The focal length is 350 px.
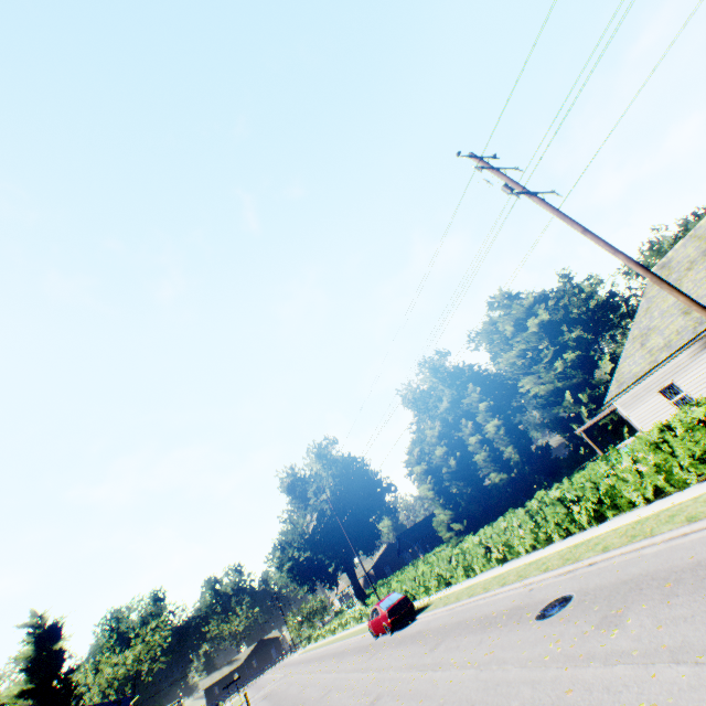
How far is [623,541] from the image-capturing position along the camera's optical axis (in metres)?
9.62

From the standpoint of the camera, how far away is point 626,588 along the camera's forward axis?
7309 millimetres

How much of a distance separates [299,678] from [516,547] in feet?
79.5

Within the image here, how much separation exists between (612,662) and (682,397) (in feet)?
58.6

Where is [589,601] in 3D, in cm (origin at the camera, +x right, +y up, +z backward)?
(524, -551, -782)

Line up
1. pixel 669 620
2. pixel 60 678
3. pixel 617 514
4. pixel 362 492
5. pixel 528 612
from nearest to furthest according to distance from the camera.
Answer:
pixel 669 620, pixel 528 612, pixel 617 514, pixel 60 678, pixel 362 492

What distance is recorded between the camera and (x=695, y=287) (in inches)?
688

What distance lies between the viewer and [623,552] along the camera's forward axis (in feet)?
30.0

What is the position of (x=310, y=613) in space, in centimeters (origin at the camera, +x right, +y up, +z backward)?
(-910, -5589, -7562)

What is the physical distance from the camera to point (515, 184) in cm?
1159

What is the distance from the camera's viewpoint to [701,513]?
26.4ft

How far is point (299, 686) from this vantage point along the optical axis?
79.7 feet

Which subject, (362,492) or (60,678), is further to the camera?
(362,492)

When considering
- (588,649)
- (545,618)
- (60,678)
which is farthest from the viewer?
(60,678)

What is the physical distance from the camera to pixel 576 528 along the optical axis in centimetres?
1388

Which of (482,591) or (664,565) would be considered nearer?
(664,565)

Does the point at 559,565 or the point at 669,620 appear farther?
the point at 559,565

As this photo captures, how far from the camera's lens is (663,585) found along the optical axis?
6496mm

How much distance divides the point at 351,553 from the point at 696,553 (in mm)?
51896

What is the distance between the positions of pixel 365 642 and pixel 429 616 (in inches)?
349

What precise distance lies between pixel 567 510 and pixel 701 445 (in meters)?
5.60

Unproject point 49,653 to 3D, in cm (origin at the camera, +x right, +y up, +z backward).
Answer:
(-2662, -2633, -3092)

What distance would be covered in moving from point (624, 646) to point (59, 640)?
46281mm
